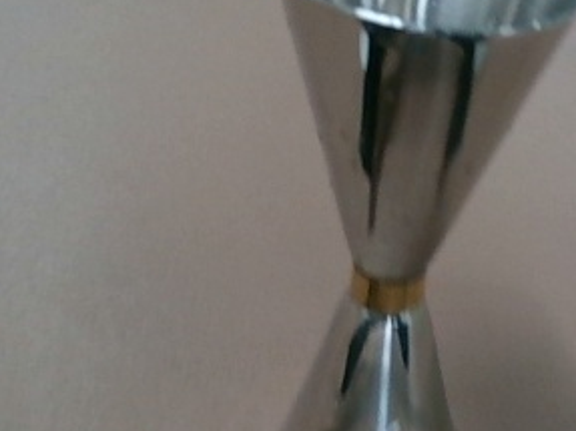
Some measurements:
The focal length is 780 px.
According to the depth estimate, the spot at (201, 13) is 376 mm from the camera.
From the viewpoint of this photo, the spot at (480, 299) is 221 mm away.
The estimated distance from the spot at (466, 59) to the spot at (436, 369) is 93 mm.
